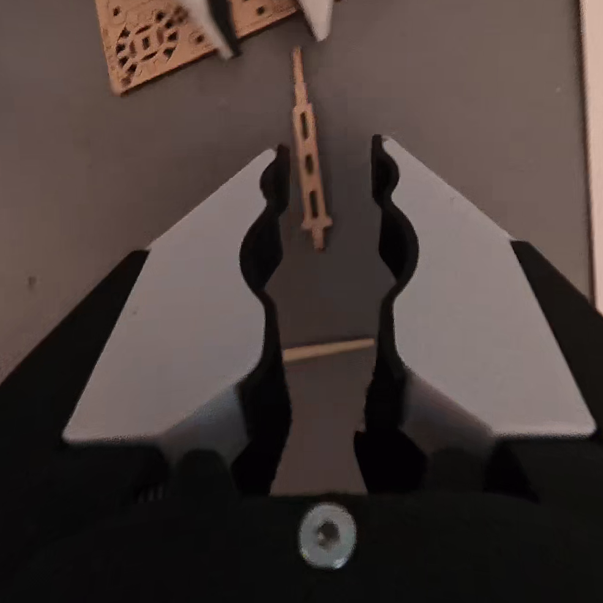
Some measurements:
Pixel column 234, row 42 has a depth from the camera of 16.9 cm.
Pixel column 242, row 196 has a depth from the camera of 10.8 cm.
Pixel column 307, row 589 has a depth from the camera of 5.4 cm.
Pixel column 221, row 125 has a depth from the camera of 19.1 cm.
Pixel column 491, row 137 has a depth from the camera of 15.6 cm.
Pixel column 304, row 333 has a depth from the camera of 18.1 cm.
